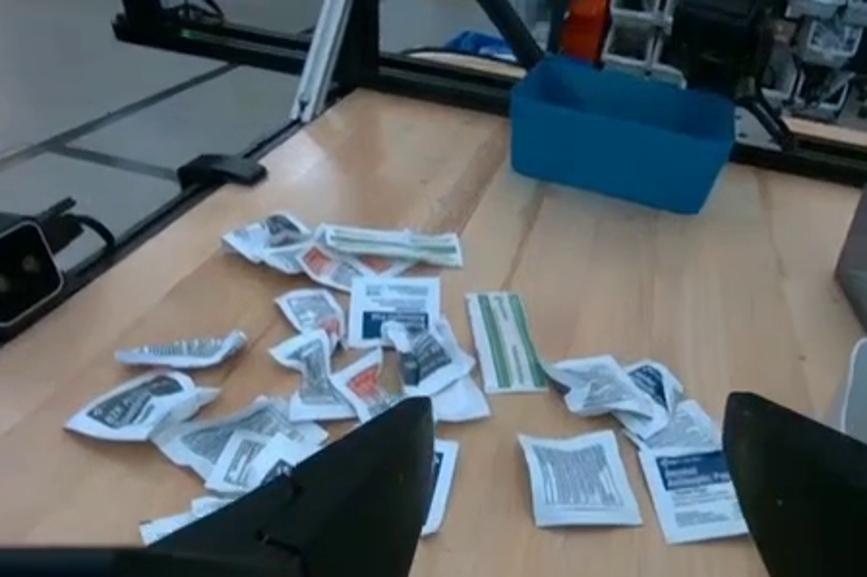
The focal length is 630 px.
From the camera, which is not to the right of the other, the white printed packet near (200,353) or the green-striped strip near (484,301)?
the white printed packet

Suppose a bug flipped the camera feed horizontally. Would the white printed packet near (200,353) then show up to the left or right of the green-striped strip?
right

